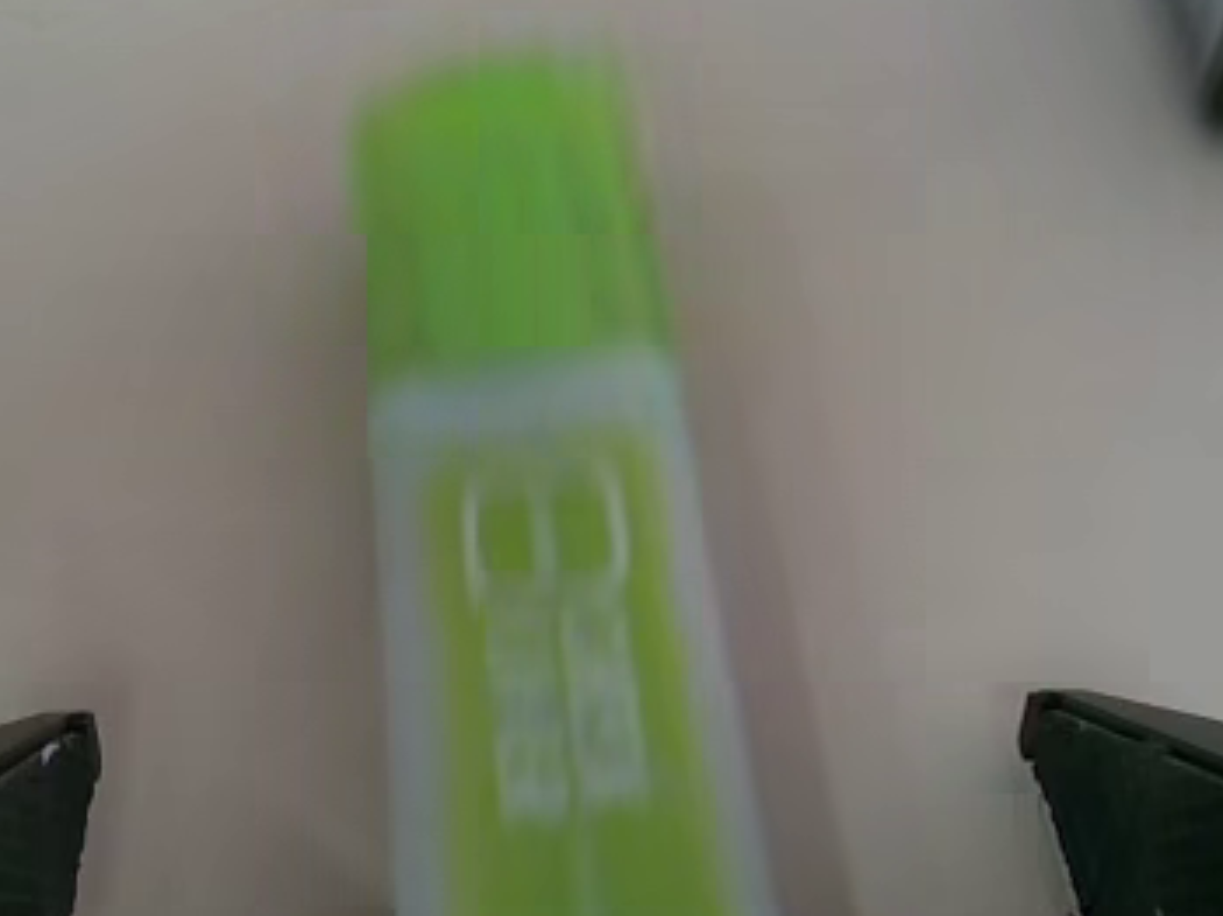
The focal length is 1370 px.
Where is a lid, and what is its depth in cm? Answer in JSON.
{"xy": [497, 173], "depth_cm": 11.0}
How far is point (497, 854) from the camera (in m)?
0.089
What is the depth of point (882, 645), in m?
0.109
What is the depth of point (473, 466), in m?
0.100
